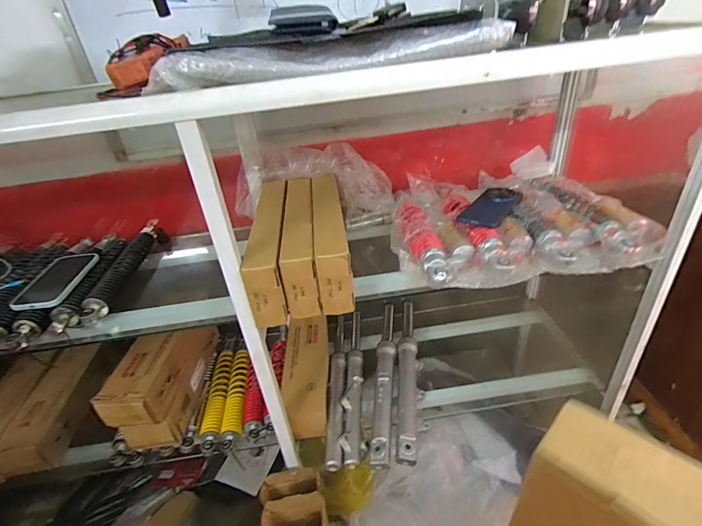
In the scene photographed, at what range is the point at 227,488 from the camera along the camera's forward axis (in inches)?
43.90

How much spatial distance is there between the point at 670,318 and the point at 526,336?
400 mm

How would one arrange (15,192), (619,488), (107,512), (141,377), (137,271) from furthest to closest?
1. (107,512)
2. (15,192)
3. (137,271)
4. (141,377)
5. (619,488)

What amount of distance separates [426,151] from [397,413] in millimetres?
805

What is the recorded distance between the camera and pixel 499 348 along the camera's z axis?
122.8 centimetres

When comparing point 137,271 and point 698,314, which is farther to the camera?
point 698,314

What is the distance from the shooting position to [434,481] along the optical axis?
97.9 centimetres

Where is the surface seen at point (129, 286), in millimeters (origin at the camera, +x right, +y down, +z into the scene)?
(-455, 48, 778)

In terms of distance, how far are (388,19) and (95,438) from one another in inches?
41.69

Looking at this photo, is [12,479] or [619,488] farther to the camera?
[12,479]

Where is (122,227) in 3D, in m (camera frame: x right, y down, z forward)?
(-0.605, -0.093, 1.002)

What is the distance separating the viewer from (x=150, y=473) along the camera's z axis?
1097 mm

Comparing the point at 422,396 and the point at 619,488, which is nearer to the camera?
the point at 619,488

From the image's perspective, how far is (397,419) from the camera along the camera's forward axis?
2.713 feet

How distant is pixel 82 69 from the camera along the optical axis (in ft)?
2.713

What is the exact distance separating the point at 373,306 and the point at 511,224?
52.2cm

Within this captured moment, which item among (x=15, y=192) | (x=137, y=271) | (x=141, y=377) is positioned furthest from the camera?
(x=15, y=192)

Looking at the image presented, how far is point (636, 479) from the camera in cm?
19.0

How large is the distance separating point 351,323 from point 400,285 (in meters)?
0.446

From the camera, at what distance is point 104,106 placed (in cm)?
44.6

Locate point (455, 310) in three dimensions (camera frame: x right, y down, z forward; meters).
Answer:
(0.318, 0.144, 1.153)

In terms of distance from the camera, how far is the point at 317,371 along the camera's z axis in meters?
0.887

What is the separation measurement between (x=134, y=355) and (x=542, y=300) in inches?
42.58
